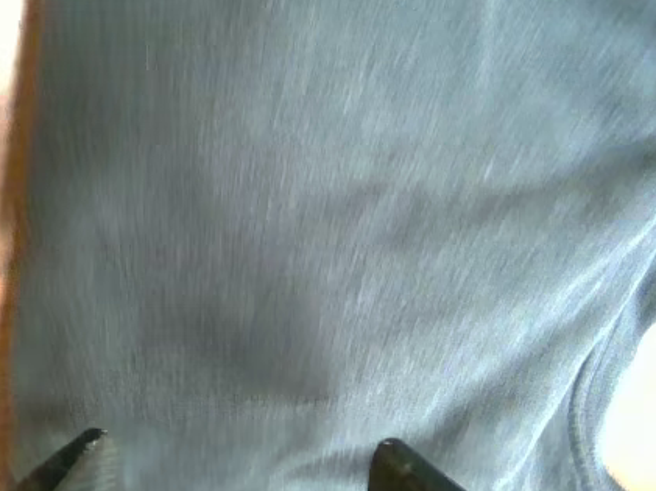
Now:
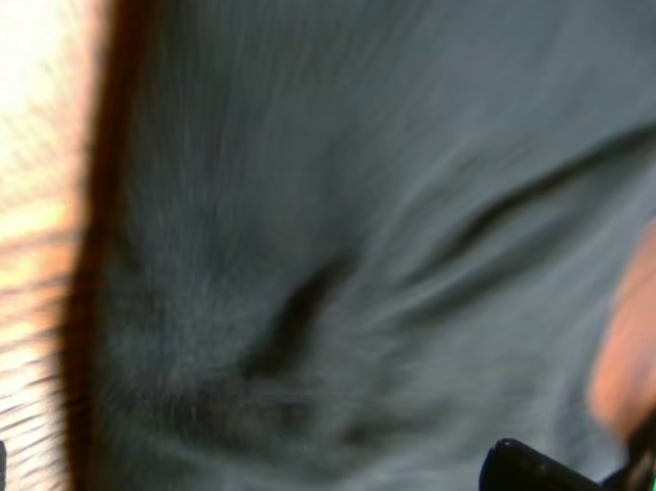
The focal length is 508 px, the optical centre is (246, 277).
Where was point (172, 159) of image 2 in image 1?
[83, 177]
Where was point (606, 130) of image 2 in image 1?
out of view
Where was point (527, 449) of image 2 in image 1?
on the gripper
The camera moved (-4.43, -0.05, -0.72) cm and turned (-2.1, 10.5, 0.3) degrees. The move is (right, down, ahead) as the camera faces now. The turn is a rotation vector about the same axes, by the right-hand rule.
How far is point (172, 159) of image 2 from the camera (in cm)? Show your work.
In image 1: (83, 177)
Lens distortion: small
With the camera's turn undone = (83, 177) rotated by (2.1, -10.5, -0.3) degrees = (-30, 150)
Parallax in x = -30 − 172 = -202 px
Pixels from centre = -30 − 246 = -276 px
Depth = (focal length × move right − pixels from centre × move ahead) ÷ parallax = (508 × (-4.43) − (-276) × (-0.72)) ÷ (-202) = (-2250.44 − 198.72) ÷ (-202) = -2449.16 ÷ (-202) = 12.1 cm
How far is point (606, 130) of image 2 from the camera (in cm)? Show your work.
In image 1: out of view, so can't triangulate
Estimated depth ≈ 24.8 cm
